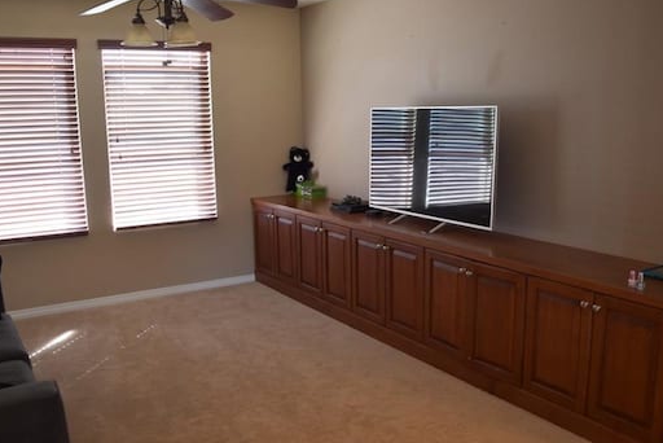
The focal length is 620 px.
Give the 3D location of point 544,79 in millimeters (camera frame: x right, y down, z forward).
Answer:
(1218, -810, 3563)

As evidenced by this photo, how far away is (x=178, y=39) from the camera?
9.99ft

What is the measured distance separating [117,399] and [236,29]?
332 centimetres

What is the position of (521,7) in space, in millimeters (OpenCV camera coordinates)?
(1109, -1253, 3655)

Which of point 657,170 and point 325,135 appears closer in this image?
point 657,170

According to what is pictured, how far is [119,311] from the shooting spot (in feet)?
16.4

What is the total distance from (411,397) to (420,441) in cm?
48

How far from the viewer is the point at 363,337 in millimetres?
4319

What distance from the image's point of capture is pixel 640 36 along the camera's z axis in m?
3.07

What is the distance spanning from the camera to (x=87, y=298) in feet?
16.9

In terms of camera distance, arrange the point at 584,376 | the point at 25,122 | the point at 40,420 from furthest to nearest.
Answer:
1. the point at 25,122
2. the point at 584,376
3. the point at 40,420

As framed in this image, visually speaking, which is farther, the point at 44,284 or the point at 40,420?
the point at 44,284

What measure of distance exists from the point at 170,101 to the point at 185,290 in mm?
1634

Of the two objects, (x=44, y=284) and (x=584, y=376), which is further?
(x=44, y=284)

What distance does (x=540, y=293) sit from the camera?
3067 millimetres

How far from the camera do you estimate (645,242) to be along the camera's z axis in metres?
3.14

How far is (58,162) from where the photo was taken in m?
4.89

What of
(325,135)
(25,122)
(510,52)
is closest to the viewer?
(510,52)

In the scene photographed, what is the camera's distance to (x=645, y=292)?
104 inches

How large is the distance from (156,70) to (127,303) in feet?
6.33

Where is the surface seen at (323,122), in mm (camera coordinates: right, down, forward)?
(-74, -884, 5601)

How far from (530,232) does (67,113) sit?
3531mm

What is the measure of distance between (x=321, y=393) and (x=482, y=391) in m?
0.90
